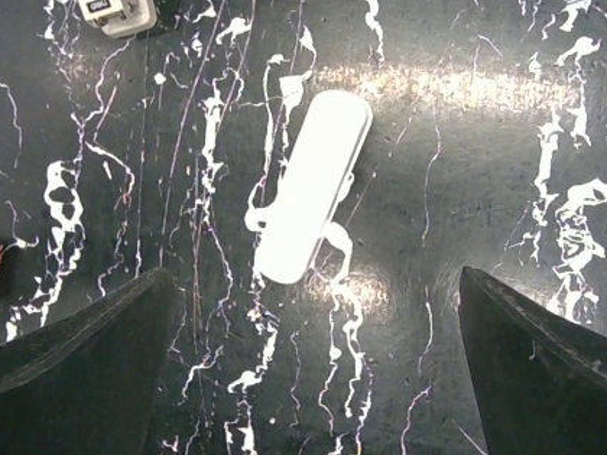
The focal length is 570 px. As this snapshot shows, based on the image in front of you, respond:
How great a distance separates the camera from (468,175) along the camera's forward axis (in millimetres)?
312

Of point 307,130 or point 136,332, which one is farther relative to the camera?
point 307,130

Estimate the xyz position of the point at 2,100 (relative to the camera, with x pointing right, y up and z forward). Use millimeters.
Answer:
(-189, 80, 356)

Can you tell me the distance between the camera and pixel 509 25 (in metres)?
0.298

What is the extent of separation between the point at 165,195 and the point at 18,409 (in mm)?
278

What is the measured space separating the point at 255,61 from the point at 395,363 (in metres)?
0.194

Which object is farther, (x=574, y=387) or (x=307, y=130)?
(x=307, y=130)

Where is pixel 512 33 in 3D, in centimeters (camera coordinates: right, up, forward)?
(11.3, 10.4, 29.8)

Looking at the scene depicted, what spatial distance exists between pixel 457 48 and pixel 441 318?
15.2 cm

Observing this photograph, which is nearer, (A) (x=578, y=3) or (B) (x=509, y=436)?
(B) (x=509, y=436)

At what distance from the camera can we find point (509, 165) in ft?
1.010

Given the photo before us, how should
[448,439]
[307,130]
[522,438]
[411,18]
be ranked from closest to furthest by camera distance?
[522,438]
[307,130]
[411,18]
[448,439]

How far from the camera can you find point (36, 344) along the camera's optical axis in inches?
3.70

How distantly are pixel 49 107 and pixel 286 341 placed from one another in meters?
0.205

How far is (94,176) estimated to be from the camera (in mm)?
352

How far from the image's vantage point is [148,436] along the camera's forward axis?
1.216 feet

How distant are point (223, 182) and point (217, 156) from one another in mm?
16

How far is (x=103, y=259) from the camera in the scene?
0.359m

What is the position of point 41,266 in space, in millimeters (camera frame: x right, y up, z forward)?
(-168, -25, 367)

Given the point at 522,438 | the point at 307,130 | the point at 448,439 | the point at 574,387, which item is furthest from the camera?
the point at 448,439

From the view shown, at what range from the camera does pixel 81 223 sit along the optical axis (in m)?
0.358

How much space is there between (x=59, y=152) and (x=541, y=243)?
0.292 m

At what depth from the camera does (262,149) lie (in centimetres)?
33.1
